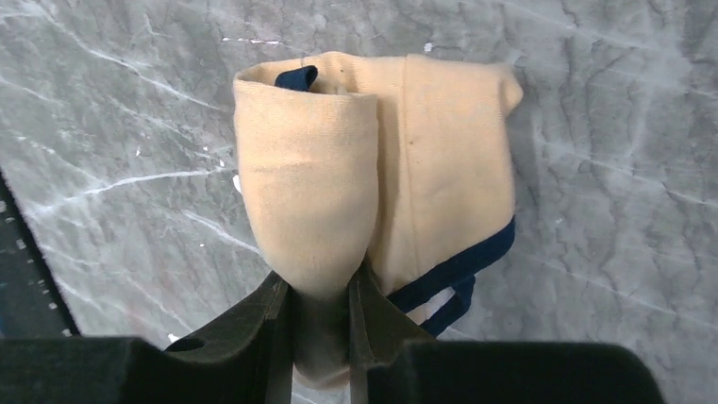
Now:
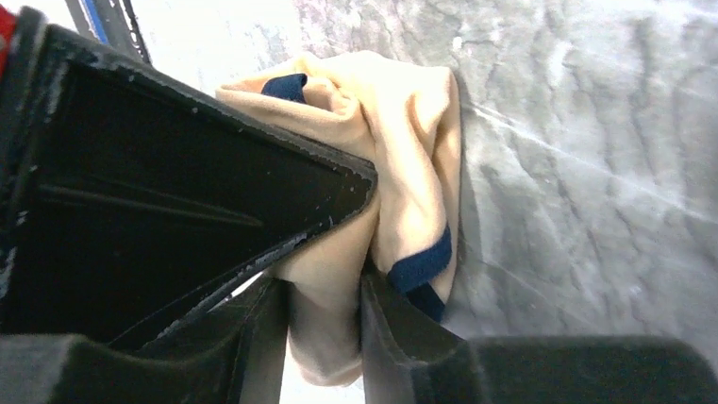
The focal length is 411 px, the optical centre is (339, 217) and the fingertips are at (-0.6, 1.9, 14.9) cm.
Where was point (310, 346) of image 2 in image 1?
[304, 352]
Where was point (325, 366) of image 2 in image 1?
[314, 370]
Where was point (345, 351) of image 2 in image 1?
[335, 357]
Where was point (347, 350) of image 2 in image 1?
[336, 356]
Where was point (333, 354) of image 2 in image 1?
[323, 359]
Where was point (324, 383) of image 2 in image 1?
[314, 387]
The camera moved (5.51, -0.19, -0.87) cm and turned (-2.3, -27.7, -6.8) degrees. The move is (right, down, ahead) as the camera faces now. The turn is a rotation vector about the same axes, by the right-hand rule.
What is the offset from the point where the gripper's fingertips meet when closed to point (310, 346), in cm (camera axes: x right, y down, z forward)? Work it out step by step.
Match in image 1: (304, 352)
Lens distortion: small
With the camera's turn undone = (304, 352) rotated by (2.3, 27.7, 6.8) degrees = (494, 350)
Shift in x = 494 - 310 = 184 px
Pixels from centre = 494 - 339 = 155 px
Depth = (focal length * move right - pixels from centre * move ahead) / shift = (411 * 5.51 - 155 * (-0.87)) / 184 = (2264.61 - (-134.85)) / 184 = 2399.46 / 184 = 13.0 cm
Right of the camera = (x - centre x) * depth / focal length = (310 - 339) * 13.0 / 411 = -0.9 cm
Down from the camera = (y - centre y) * depth / focal length = (346 - 217) * 13.0 / 411 = 4.1 cm
Offset = (right, down, depth) - fingertips = (-0.9, 4.1, 13.0) - (-0.6, 1.9, 14.9) = (-0.3, 2.2, -1.9) cm
Is that point where the fingertips would close? maybe
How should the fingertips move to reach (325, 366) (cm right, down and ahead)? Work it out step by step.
Match in image 1: (314, 370)
Lens distortion: small
With the camera's turn undone = (314, 370) rotated by (2.3, 27.7, 6.8) degrees = (503, 371)
Shift in x = 503 - 325 = 178 px
Pixels from centre = 503 - 339 = 164 px
Depth = (focal length * move right - pixels from centre * move ahead) / shift = (411 * 5.51 - 164 * (-0.87)) / 178 = (2264.61 - (-142.68)) / 178 = 2407.29 / 178 = 13.5 cm
Right of the camera = (x - centre x) * depth / focal length = (325 - 339) * 13.5 / 411 = -0.5 cm
Down from the camera = (y - centre y) * depth / focal length = (366 - 217) * 13.5 / 411 = 4.9 cm
Offset = (right, down, depth) - fingertips = (-0.5, 4.9, 13.5) - (-0.6, 1.9, 14.9) = (0.1, 3.0, -1.4) cm
Is that point where the fingertips would close? maybe
